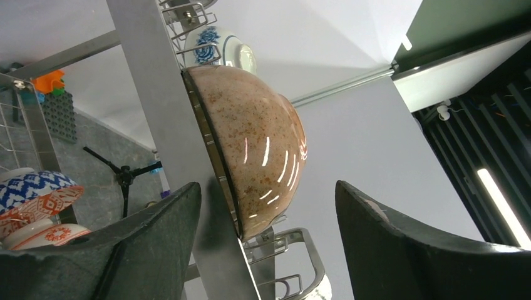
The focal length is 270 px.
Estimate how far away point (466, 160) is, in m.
2.463
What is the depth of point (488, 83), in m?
1.899
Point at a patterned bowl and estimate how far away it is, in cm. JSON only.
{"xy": [37, 193], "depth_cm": 31.6}
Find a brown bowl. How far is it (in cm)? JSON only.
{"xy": [248, 117], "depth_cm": 14.8}
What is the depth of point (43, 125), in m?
0.449
